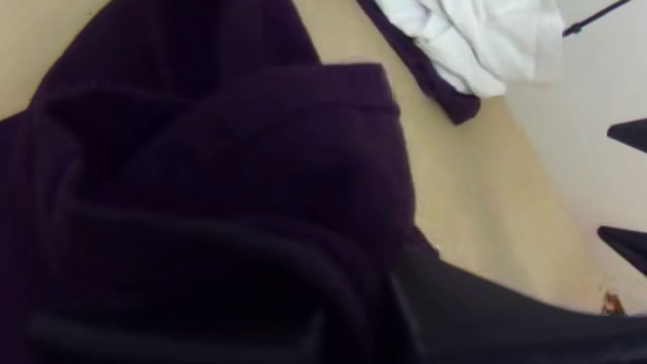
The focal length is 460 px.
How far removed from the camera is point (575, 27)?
104.4 centimetres

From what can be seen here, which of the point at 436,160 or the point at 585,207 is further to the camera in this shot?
the point at 585,207

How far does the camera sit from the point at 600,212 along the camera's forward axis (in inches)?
64.89

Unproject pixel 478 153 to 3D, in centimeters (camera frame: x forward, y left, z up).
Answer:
(54.2, -18.8, 3.2)

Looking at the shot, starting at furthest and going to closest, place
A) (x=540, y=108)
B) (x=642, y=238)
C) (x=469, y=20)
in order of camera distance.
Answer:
(x=540, y=108) > (x=469, y=20) > (x=642, y=238)

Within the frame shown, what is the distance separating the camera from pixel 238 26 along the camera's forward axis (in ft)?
0.419

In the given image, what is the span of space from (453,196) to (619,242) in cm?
24.6

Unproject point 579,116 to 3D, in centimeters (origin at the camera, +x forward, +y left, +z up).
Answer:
(157.8, -98.3, 23.5)

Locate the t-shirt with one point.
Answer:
(216, 148)

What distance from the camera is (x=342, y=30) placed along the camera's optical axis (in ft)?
1.493

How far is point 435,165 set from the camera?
480 mm

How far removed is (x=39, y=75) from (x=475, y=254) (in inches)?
17.28

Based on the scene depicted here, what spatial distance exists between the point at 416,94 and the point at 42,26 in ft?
1.255

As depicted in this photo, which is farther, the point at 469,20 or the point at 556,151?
the point at 556,151

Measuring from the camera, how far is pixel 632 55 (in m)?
1.351

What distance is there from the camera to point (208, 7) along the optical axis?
0.126 metres

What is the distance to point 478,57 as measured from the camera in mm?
482

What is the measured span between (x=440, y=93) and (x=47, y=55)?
0.403 metres
